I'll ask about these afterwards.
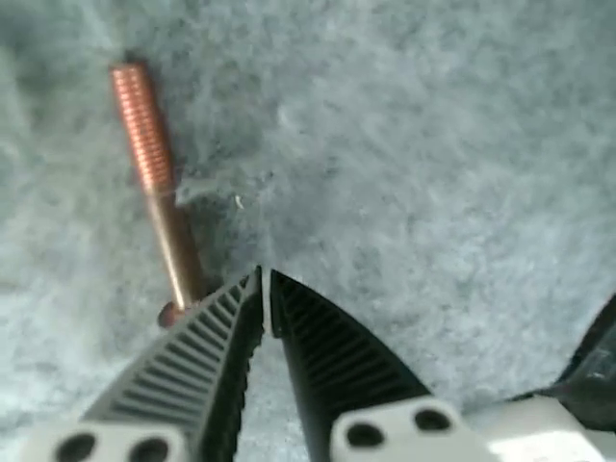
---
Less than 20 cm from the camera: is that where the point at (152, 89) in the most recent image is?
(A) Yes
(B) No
A

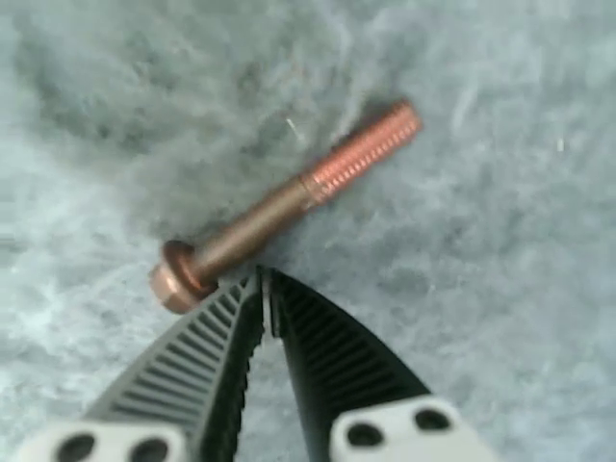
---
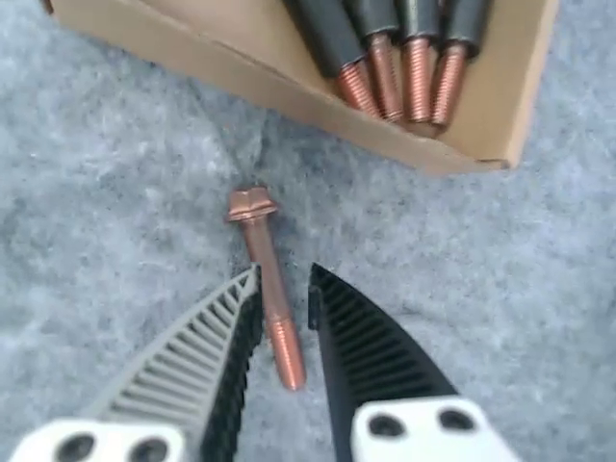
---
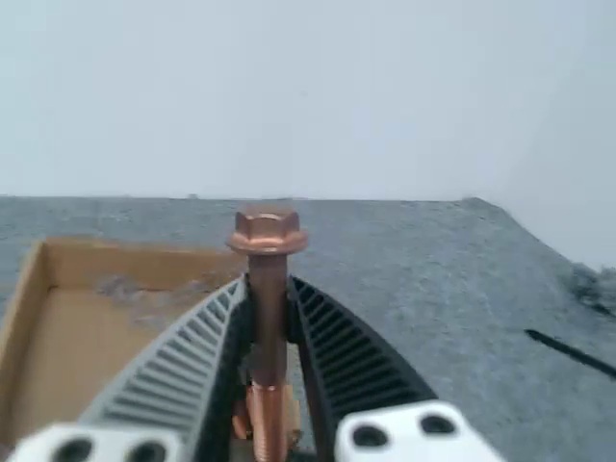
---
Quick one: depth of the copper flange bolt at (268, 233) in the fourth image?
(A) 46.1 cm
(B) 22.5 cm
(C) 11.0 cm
C

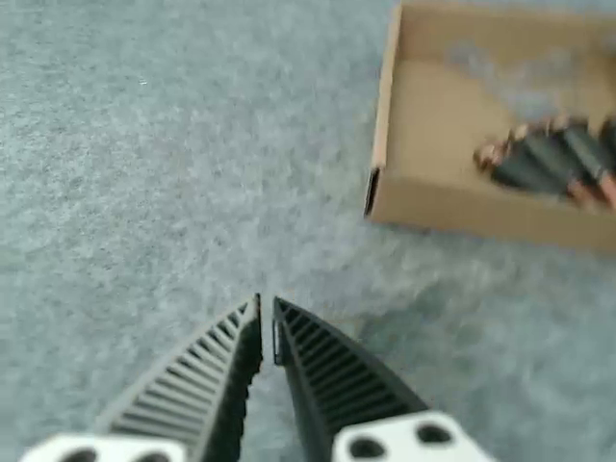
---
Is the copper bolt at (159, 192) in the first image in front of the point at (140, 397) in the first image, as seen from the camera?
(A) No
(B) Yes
A

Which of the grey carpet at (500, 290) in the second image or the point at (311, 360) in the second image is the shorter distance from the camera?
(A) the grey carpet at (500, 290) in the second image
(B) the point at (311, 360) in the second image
B

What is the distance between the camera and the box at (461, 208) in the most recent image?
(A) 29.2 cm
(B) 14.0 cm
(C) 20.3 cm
C

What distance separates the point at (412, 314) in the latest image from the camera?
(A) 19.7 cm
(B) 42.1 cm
A

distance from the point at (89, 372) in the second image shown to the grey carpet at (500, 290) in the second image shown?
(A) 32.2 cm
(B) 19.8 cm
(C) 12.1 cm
C

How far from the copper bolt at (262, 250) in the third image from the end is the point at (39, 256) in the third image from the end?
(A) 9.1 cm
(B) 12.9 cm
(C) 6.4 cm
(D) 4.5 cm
C

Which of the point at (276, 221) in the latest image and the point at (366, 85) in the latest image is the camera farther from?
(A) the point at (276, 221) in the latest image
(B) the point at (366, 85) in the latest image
B

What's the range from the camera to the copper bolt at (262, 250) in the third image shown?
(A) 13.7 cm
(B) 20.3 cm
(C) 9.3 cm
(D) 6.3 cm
A

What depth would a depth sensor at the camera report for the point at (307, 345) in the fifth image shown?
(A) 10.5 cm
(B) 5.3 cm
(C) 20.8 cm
A

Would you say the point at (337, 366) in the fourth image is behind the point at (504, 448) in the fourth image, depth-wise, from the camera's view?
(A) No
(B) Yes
A

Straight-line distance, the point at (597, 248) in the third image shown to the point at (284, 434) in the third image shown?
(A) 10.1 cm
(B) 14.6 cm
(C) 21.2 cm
B

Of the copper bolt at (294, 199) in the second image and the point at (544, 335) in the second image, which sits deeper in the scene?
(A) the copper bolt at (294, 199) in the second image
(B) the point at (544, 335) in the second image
B

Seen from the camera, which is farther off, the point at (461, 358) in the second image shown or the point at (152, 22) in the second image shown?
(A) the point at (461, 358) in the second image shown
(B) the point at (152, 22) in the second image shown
A

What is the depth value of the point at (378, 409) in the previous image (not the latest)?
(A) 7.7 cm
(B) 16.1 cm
A

